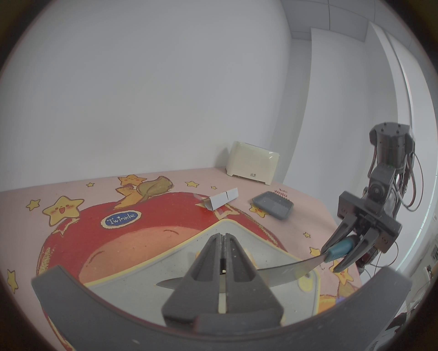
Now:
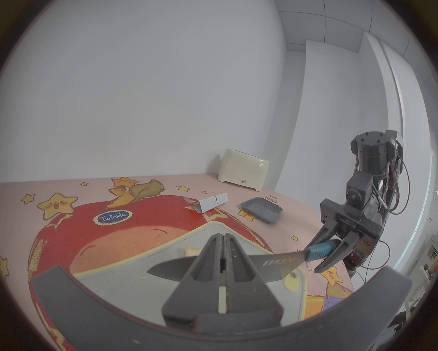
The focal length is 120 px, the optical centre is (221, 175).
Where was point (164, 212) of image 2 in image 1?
[174, 210]
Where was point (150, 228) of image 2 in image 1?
[161, 229]
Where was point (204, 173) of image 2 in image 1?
[212, 167]
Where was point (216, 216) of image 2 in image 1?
[227, 213]
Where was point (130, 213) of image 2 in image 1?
[139, 214]
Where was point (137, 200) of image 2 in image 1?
[146, 199]
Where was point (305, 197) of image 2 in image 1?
[313, 190]
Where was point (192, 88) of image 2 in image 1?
[197, 80]
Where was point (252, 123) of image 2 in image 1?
[260, 115]
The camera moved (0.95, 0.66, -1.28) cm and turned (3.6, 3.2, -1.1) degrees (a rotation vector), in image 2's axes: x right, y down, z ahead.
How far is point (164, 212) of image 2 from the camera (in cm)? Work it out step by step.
Same point in image 1: (174, 210)
Lens distortion: too large to triangulate
Depth ≈ 21.9 cm
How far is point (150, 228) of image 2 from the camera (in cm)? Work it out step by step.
Same point in image 1: (161, 229)
Lens distortion: too large to triangulate
Depth ≈ 16.6 cm
